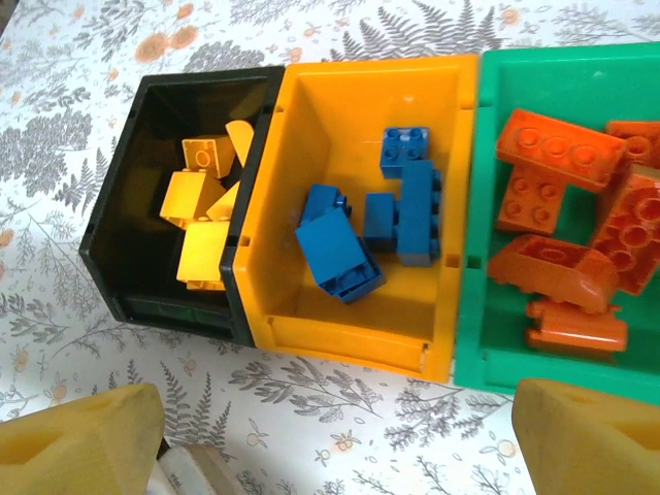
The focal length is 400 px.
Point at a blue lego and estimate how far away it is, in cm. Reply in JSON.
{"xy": [404, 143], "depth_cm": 28.2}
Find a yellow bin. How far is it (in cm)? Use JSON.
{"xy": [335, 108], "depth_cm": 28.0}
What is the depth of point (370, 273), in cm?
25.0
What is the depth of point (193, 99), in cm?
30.2
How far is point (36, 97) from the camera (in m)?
0.470
